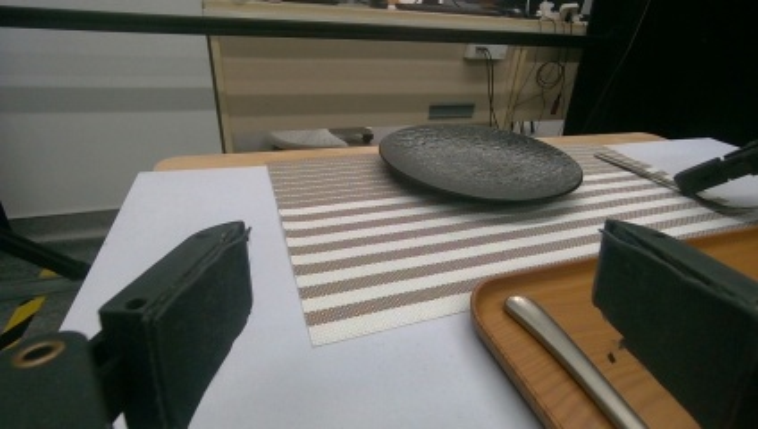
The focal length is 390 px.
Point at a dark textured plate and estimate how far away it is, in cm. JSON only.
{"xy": [480, 163], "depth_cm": 42.6}
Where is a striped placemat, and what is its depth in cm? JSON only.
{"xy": [395, 245], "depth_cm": 28.8}
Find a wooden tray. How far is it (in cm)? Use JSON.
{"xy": [556, 285], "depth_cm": 25.4}
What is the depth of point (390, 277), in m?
0.254
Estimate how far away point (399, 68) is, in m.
1.461
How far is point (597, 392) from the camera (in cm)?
17.8
